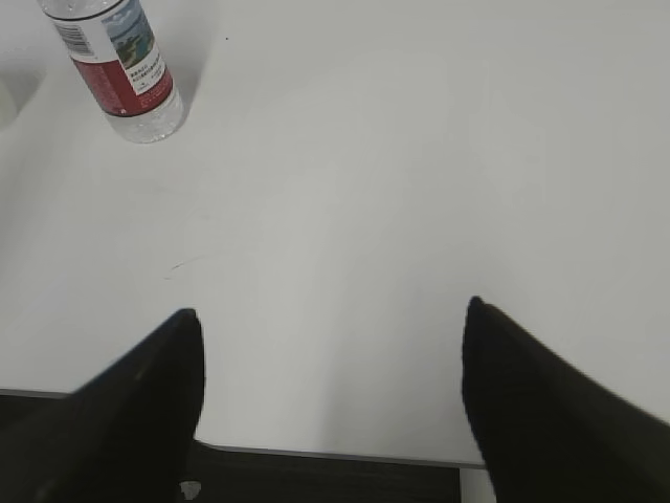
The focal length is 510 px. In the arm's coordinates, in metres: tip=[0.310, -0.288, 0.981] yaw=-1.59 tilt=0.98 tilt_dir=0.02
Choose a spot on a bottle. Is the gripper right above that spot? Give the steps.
Bottle: pixel (106, 34)
Where the gripper would land: (349, 469)
Gap right in the image ≈ -0.160 m
Gap up in the image ≈ 0.270 m
Image right, in the arm's axes = (cos(yaw), sin(yaw)) = (cos(-1.59), sin(-1.59)) = (-0.019, -1.000)
Image up, in the arm's axes = (-sin(yaw), cos(yaw)) = (1.000, -0.019)
Move = gap right × image right + gap up × image up = -0.160 × (-0.019, -1.000) + 0.270 × (1.000, -0.019) = (0.273, 0.155) m
Goal = tip + move = (0.310, -0.288) + (0.273, 0.155) = (0.583, -0.133) m
Distance to move = √(0.273² + 0.155²) = 0.314 m
Lined up (within 0.02 m)? 0.314 ≥ 0.02, so no
